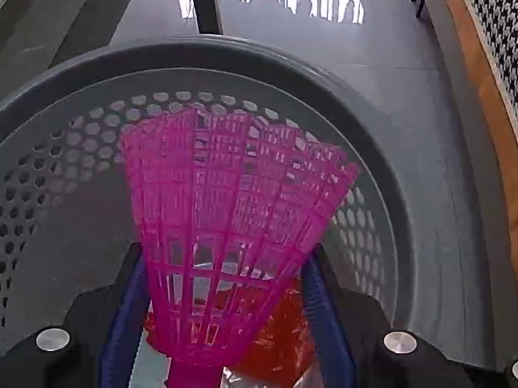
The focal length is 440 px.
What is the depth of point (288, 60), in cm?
22.2
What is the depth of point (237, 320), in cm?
10.6
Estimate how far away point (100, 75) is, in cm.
25.3
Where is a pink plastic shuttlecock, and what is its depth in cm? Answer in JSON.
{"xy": [236, 197], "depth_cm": 11.2}
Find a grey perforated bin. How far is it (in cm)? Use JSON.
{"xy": [27, 219], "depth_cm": 27.6}
